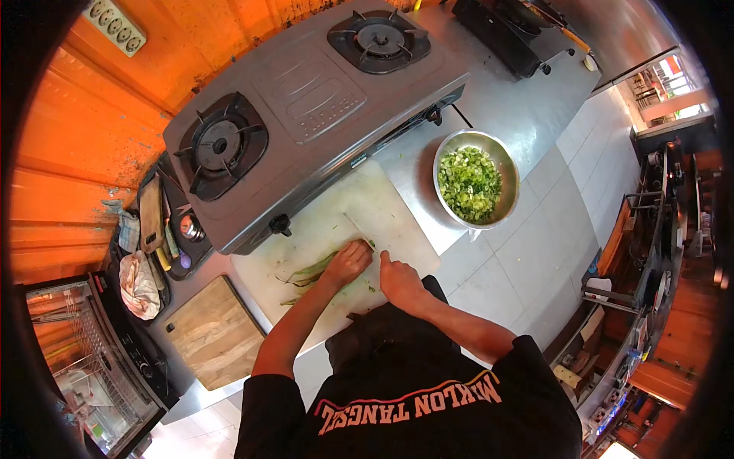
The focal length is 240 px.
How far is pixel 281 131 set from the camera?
414 mm

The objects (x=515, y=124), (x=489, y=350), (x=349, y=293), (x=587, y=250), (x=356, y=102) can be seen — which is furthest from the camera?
(x=587, y=250)

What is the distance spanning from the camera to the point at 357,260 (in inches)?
19.85

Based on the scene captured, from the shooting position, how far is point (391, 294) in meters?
0.42

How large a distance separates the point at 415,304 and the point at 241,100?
1.786 feet

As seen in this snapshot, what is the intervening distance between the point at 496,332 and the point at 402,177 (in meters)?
0.43

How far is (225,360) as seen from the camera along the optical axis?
547 millimetres

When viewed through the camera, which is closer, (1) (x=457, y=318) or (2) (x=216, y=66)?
(1) (x=457, y=318)

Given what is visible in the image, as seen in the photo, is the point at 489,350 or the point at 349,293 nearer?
the point at 489,350

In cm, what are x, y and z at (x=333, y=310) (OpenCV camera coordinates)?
(-9.8, 20.9, 57.3)

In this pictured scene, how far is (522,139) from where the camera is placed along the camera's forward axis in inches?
25.96

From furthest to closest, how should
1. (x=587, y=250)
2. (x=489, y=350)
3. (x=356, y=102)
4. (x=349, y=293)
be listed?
(x=587, y=250) > (x=349, y=293) > (x=356, y=102) > (x=489, y=350)

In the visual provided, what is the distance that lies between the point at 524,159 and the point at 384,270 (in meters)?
0.62

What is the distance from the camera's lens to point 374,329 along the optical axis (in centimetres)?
45.2

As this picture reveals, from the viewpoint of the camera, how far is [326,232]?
56.5cm

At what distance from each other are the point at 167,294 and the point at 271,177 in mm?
591

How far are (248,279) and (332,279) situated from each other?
25.2cm

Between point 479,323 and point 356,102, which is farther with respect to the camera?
point 356,102

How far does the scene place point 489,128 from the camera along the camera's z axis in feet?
2.14

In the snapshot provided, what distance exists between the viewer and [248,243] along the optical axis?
1.452 ft

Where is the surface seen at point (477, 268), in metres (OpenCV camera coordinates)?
(0.697, 0.267, 1.437)

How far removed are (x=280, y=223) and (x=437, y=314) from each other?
0.37m

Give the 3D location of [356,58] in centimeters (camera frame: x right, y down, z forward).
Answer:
(-3.5, -38.5, 42.9)
